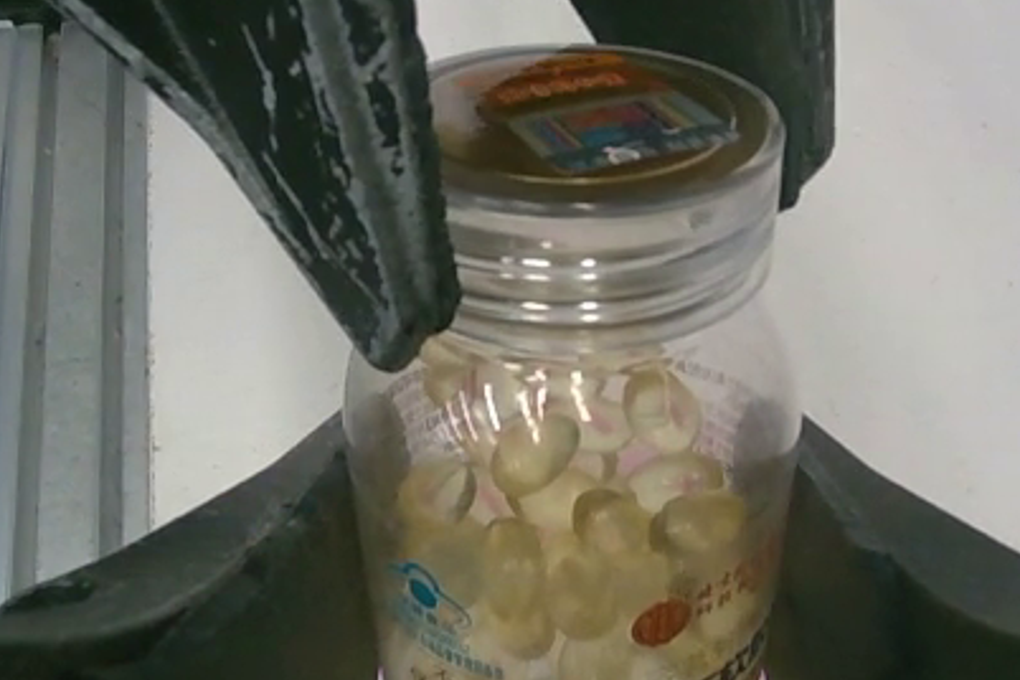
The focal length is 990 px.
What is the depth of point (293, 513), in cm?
9.5
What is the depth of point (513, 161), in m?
0.084
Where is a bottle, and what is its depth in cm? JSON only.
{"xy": [572, 473], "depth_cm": 9.3}
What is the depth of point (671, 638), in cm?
10.2
